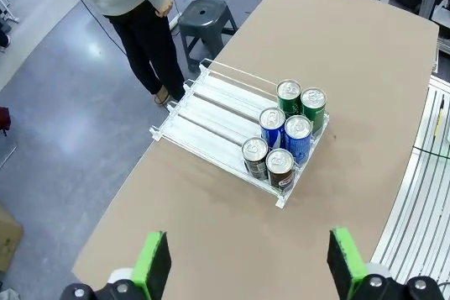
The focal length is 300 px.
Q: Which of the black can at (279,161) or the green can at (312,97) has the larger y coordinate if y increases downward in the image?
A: the black can
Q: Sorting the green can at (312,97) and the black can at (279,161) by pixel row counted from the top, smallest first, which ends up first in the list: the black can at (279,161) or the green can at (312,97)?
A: the green can
